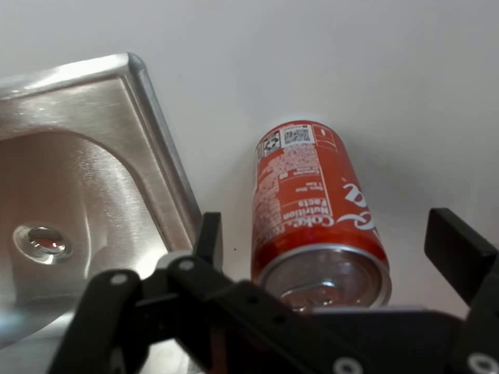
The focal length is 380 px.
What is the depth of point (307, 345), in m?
0.08
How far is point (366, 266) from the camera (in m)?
0.14
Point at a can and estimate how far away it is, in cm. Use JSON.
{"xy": [317, 215], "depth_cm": 14.5}
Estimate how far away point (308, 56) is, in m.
0.20
